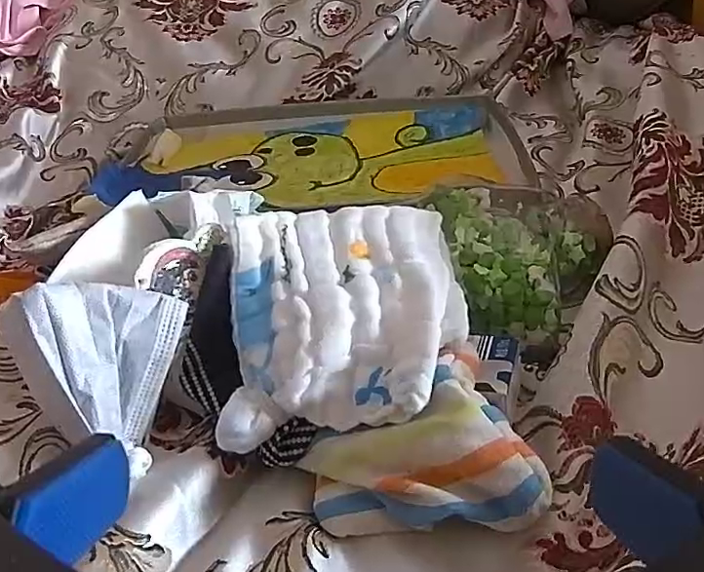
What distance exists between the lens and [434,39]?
2.664 feet

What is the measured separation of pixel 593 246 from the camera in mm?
432

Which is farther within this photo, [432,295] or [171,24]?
[171,24]

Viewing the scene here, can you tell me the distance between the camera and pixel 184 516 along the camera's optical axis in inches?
12.30

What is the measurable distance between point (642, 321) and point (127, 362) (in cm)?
28.1

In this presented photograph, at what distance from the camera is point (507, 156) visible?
24.82 inches

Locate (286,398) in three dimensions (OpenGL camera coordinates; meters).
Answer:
(-0.030, -0.051, -0.324)

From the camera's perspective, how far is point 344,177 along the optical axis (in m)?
0.636

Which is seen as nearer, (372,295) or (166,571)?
(166,571)

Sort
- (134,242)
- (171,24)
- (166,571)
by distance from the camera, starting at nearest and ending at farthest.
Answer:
(166,571)
(134,242)
(171,24)

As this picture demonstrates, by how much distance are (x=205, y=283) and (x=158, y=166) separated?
365 mm

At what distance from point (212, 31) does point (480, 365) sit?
0.639 meters

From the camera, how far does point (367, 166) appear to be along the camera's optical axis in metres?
0.656

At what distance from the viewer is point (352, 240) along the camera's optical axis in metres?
0.362

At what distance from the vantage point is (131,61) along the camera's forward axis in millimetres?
796

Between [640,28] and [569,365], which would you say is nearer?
[569,365]

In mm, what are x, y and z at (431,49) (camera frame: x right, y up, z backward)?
(92, 274, -806)

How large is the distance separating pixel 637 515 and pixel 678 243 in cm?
40.3

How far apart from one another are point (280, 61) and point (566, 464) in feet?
2.037

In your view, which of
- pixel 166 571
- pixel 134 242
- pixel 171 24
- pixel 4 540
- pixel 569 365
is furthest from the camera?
pixel 171 24

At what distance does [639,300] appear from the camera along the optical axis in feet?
1.312

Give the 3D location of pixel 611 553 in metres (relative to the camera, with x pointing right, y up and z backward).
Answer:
(0.108, -0.113, -0.275)

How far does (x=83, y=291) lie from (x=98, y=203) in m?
0.225
